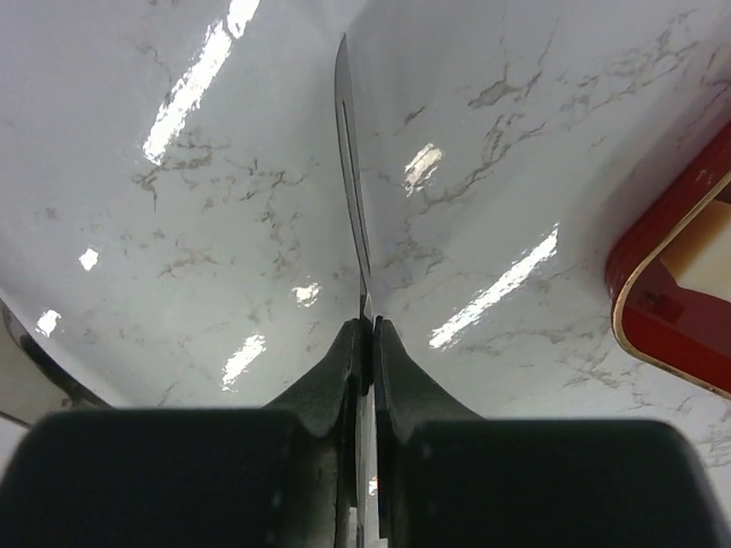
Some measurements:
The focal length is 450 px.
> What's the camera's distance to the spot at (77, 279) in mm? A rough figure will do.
141 mm
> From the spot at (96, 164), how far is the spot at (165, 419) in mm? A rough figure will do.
114 mm
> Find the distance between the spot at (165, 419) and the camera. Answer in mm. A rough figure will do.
34 mm
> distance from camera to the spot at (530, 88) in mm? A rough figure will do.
120 mm
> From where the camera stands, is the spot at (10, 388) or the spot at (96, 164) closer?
the spot at (96, 164)
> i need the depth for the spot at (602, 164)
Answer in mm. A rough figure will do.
133 mm
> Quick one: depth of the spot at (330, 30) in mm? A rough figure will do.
108 mm
